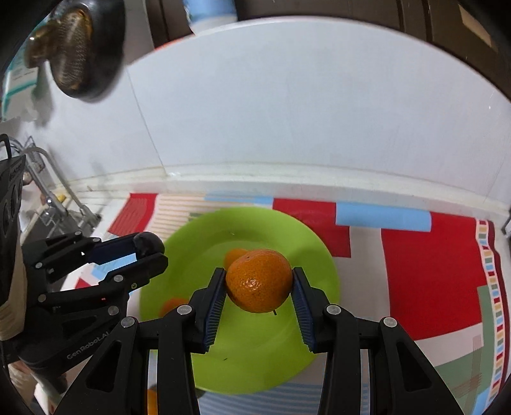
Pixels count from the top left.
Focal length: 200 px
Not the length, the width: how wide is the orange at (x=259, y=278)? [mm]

36

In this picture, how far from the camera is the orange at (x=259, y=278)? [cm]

9.6

